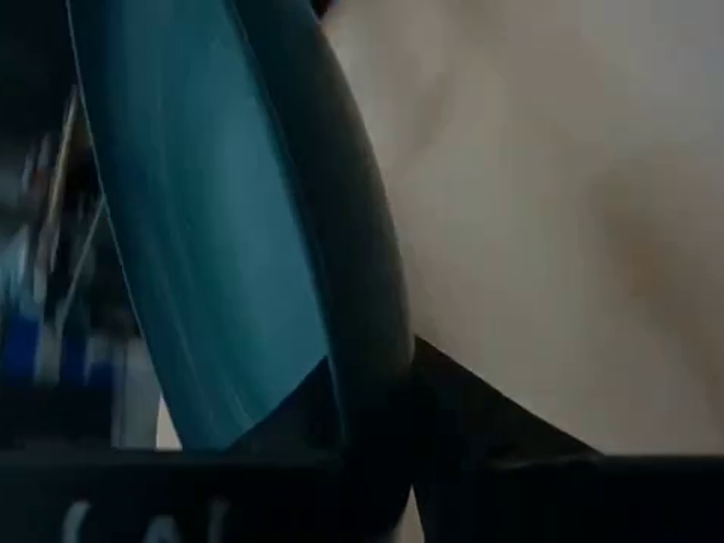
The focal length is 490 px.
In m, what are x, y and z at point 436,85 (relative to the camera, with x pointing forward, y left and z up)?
(0.349, -0.053, 0.132)

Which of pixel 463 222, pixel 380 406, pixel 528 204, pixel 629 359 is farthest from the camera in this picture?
pixel 463 222

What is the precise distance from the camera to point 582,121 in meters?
0.247

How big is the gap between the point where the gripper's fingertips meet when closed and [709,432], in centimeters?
14.2

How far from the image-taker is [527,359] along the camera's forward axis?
0.244 m

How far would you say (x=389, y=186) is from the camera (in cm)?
36.9

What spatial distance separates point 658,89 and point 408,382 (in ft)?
0.690

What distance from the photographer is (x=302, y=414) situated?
0.224 feet

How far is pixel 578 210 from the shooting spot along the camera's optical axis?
0.239 m

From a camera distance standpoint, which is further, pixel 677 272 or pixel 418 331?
pixel 418 331

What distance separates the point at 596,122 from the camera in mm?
240

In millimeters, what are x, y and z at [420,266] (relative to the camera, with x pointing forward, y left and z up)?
(323, -38, 3)

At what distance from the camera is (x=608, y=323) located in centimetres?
21.5

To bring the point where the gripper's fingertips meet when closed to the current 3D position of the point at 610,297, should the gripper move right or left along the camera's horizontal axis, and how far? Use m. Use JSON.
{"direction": "right", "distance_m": 0.103}

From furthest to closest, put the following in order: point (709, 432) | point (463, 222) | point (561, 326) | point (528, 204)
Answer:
point (463, 222), point (528, 204), point (561, 326), point (709, 432)

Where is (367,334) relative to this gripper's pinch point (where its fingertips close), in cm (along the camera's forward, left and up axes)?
(-3.6, 0.5, 1.1)

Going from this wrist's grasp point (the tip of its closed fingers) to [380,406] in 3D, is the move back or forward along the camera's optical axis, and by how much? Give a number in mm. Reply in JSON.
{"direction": "back", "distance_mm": 37}

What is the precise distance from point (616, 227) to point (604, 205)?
1.3 centimetres

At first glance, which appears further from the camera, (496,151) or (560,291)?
(496,151)

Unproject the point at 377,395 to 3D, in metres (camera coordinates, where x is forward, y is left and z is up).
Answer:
(0.073, -0.002, -0.018)

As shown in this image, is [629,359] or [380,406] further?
[629,359]

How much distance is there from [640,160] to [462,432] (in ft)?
0.656

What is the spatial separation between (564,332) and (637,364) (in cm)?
3.5

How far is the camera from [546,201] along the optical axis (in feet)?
0.834

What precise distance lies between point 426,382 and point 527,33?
10.80 inches

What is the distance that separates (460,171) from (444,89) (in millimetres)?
70

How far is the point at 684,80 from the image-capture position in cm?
21.1
